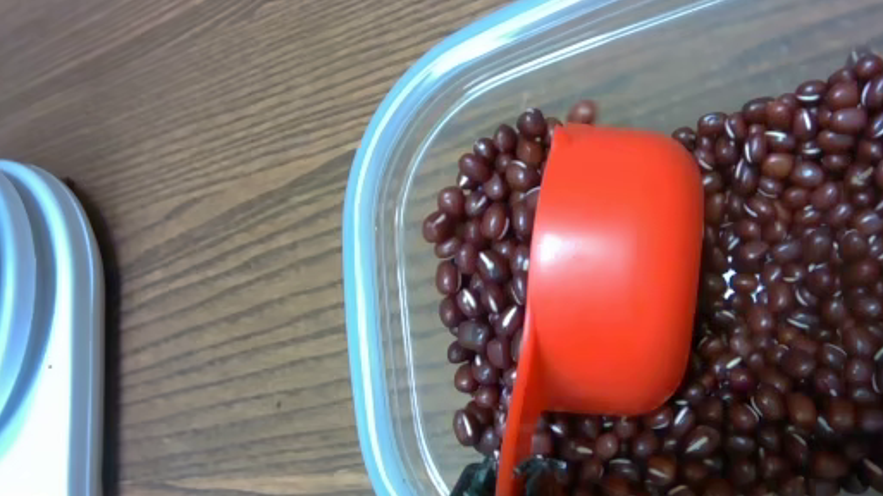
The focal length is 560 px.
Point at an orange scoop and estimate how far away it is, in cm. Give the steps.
Pixel: (617, 243)
Edge pixels: (523, 333), (685, 357)
Span in the image = √((685 − 523)² + (357 − 333)²) = 164 px
Actual span ≈ 3.0 cm
Distance from the camera = focal length × actual span ÷ span in the image = 560 × 3.0 ÷ 164 = 10.2 cm
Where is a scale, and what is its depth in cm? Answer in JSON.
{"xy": [38, 260], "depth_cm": 23.0}
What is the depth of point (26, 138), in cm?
29.9
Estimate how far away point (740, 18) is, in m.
0.167
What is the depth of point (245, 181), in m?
0.234
